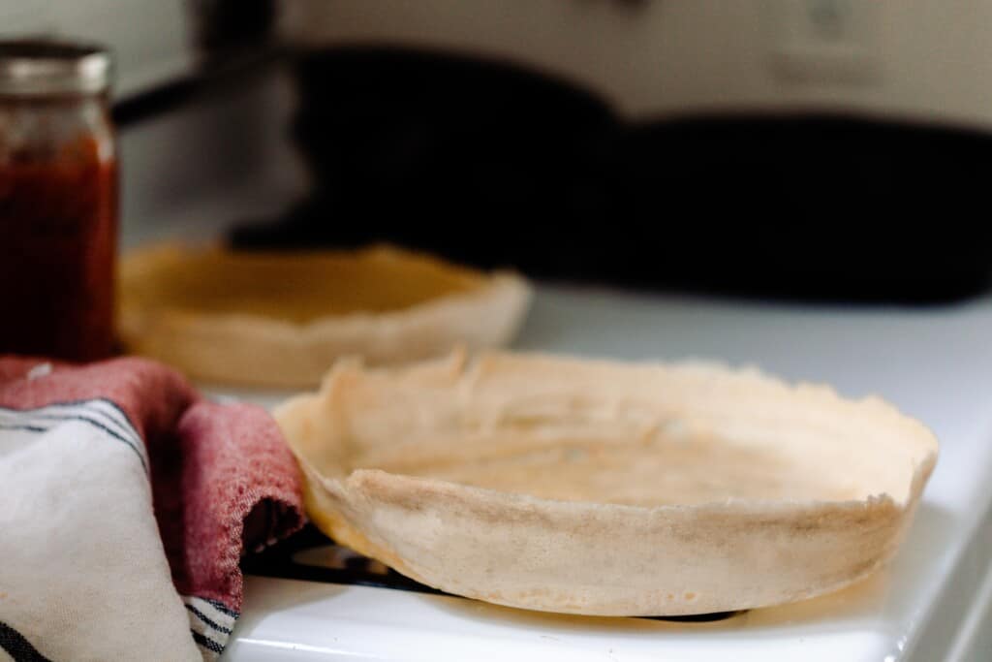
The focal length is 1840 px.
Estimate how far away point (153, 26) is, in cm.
99.0
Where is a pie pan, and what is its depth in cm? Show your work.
Position in the image: (607, 482)
Edges: (299, 461), (914, 501)
Apparent size = sqrt((914 - 299)**2 + (501 - 461)**2) = 616 px
True size ~ 23.5 cm
Distance = focal length * true size / apparent size = 1840 * 23.5 / 616 = 70.2 cm
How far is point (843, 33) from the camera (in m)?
0.930
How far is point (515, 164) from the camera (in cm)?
101.2
